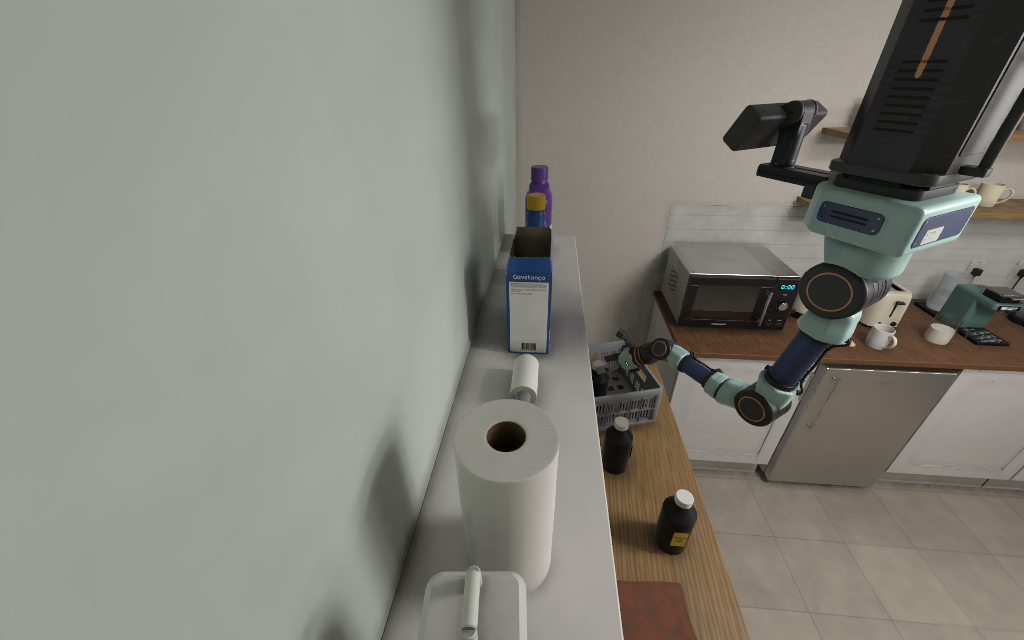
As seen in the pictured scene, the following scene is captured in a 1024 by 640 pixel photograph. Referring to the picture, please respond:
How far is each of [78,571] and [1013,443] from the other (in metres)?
3.23

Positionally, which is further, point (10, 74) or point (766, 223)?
point (766, 223)

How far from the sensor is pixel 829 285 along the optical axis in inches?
29.54

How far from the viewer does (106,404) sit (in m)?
0.16

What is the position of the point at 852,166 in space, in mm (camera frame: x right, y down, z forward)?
(566, -255, 660)

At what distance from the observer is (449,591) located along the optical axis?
12.93 inches

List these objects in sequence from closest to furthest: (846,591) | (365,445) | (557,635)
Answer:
(365,445) < (557,635) < (846,591)

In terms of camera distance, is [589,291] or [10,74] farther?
[589,291]

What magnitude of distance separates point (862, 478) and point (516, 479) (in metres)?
2.67

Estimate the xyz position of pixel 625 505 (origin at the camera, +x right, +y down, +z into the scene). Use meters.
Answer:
(0.337, 0.551, 1.180)

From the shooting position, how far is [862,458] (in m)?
2.06

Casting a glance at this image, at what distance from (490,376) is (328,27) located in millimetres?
651

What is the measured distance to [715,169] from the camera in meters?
1.94

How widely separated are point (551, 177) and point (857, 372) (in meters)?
1.68

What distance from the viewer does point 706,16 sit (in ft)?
5.37

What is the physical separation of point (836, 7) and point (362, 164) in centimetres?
217.9

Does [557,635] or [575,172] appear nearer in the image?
[557,635]

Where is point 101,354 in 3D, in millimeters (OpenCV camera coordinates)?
(-164, 14, 159)

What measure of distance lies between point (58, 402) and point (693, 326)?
2097 mm

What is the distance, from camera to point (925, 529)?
2013 mm

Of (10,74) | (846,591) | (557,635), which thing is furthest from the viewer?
(846,591)

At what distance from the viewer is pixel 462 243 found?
2.694 feet

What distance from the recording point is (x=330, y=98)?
1.033 ft
